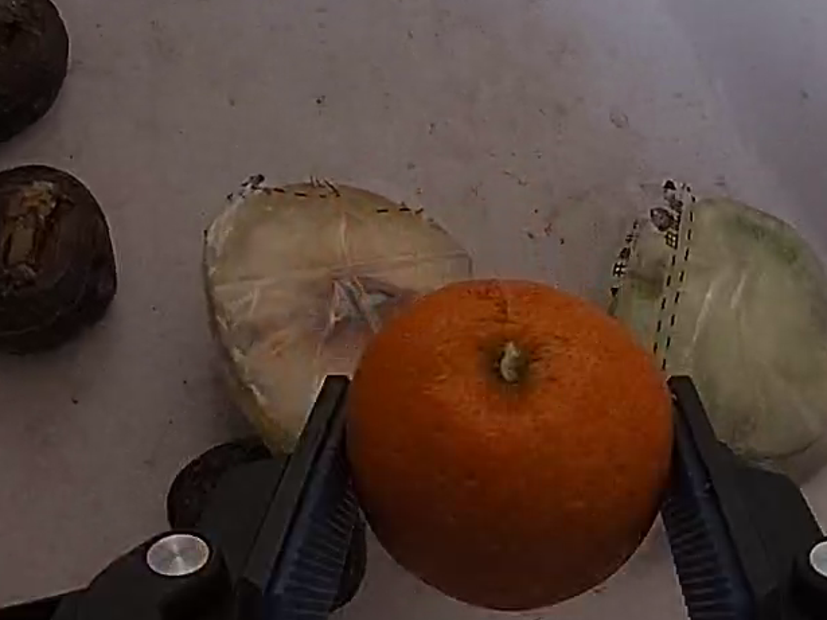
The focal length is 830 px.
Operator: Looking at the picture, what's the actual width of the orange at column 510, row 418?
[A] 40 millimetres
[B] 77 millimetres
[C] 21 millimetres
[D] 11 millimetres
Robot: A
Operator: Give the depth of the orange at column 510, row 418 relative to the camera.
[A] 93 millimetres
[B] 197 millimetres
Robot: A
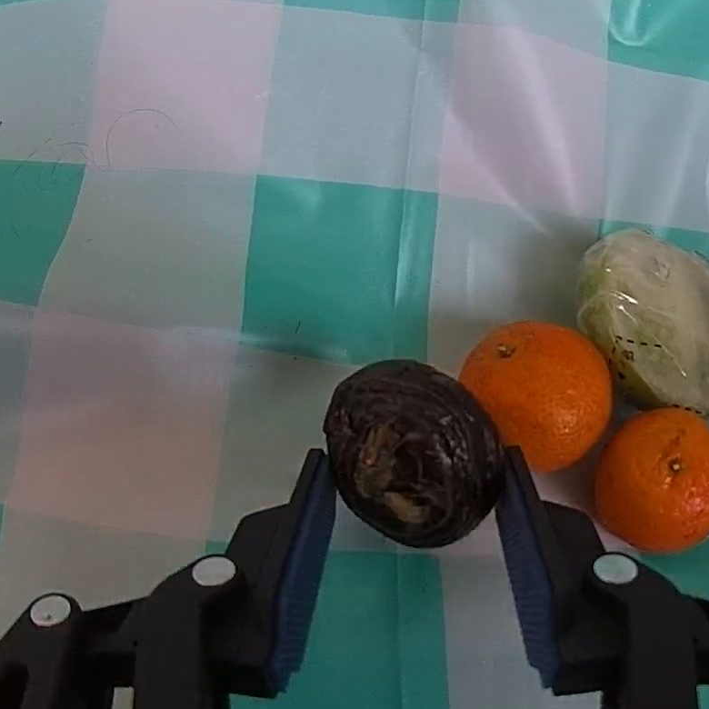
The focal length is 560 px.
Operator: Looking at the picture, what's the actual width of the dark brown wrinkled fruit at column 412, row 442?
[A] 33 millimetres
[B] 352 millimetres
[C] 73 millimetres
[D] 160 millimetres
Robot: A
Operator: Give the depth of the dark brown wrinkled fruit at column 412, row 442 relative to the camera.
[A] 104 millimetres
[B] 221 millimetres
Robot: A
